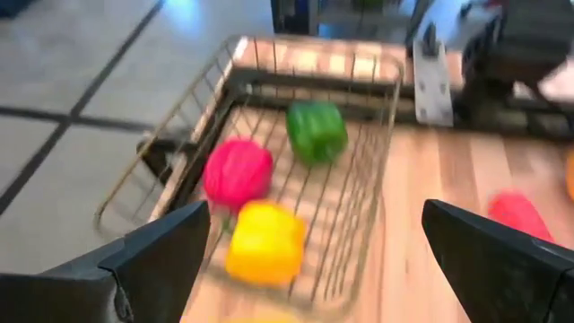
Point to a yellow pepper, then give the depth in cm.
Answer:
(265,240), 27.0 cm

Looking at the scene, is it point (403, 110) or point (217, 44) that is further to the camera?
point (217, 44)

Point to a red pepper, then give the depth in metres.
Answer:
(238, 171), 0.319 metres

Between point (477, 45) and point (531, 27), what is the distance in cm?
5.2

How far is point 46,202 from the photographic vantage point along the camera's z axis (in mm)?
1387

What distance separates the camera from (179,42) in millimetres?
2071

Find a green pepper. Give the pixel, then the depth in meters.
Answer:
[316, 131], 0.350 meters

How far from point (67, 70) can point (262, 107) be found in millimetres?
2194

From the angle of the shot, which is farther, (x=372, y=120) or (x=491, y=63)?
(x=372, y=120)

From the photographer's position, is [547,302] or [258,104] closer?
[547,302]

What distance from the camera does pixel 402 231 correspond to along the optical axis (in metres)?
0.342

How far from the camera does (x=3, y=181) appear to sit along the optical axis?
1.479 meters

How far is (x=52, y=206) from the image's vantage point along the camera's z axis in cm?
137.1

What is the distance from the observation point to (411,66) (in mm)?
492

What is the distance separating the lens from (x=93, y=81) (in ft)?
6.188

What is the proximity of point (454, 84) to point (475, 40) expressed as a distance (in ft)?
0.373

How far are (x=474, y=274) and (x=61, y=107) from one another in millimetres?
2259

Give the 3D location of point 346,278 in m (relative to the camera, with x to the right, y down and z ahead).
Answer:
(0.062, 0.124, 0.317)

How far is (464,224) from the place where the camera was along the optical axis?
84 millimetres

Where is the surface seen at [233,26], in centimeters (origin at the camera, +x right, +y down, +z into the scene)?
(-41.9, -103.2, 216.1)
